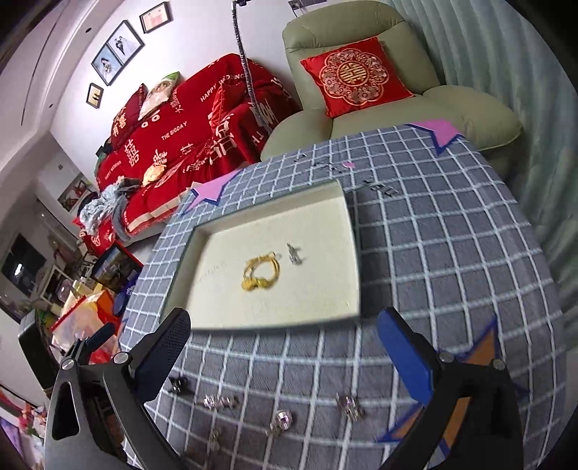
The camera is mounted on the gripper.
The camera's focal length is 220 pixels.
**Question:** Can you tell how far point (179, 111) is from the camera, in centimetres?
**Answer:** 135.8 cm

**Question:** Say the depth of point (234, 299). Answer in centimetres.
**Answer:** 30.0 cm

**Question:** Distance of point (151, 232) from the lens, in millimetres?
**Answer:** 1578 mm

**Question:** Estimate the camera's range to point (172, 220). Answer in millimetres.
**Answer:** 576 mm

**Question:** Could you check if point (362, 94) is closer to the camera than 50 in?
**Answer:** yep

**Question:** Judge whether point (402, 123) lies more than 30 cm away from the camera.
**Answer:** yep

